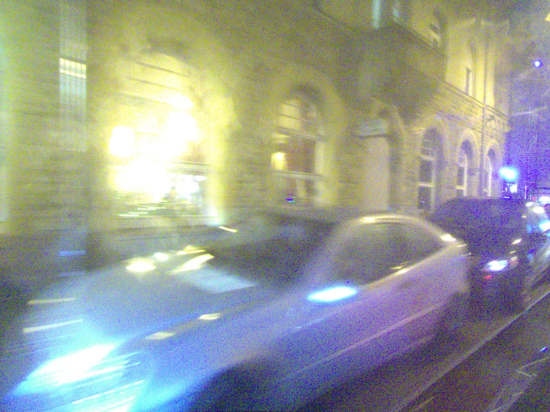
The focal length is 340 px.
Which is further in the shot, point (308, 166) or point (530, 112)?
point (530, 112)

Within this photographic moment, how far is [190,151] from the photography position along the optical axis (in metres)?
6.14

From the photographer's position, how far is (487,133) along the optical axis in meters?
15.7

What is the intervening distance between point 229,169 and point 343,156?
3452 millimetres

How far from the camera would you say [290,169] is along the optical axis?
25.6 feet

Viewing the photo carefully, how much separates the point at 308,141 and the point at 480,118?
33.4ft

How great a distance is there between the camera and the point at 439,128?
1245 cm

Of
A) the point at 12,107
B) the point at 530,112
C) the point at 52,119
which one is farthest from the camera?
the point at 530,112

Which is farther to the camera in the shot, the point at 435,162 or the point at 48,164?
the point at 435,162

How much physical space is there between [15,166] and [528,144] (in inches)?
1785

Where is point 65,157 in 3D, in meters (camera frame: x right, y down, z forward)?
(-2.81, -0.63, 4.40)

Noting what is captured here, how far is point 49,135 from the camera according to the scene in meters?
4.28

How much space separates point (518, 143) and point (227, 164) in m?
39.4

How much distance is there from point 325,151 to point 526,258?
465cm

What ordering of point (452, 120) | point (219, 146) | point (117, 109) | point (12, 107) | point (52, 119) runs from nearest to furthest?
1. point (12, 107)
2. point (52, 119)
3. point (117, 109)
4. point (219, 146)
5. point (452, 120)

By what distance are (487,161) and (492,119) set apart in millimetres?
1840

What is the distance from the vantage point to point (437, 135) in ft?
42.0

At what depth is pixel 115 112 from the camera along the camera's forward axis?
4.84m

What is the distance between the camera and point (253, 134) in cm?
656

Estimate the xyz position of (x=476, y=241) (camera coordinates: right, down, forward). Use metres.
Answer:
(2.93, 0.50, 5.19)

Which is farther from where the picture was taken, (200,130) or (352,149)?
(352,149)

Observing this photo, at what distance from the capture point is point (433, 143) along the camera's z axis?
13021 mm

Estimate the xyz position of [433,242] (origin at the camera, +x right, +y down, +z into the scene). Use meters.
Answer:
(1.66, 0.36, 3.71)
